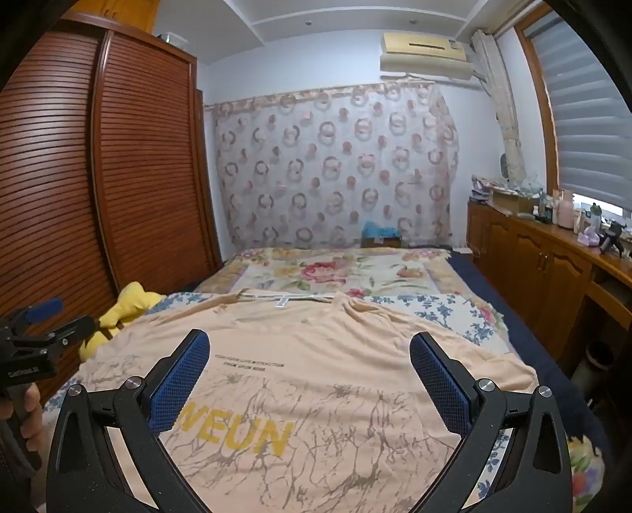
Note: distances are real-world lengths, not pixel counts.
Prompt: I want to know how far pixel (312, 81) is from pixel (345, 166).
Response: Somewhere around 0.88 m.

Prompt: I want to know how far pixel (411, 137) is from pixel (493, 134).
Response: Somewhere around 0.90 m.

Prompt: I want to know how far pixel (412, 458) is from pixel (379, 60).
Response: Somewhere around 2.30 m.

Prompt: What's the z-distance of pixel (345, 166) from the camera?
Response: Estimated at 1.99 m.

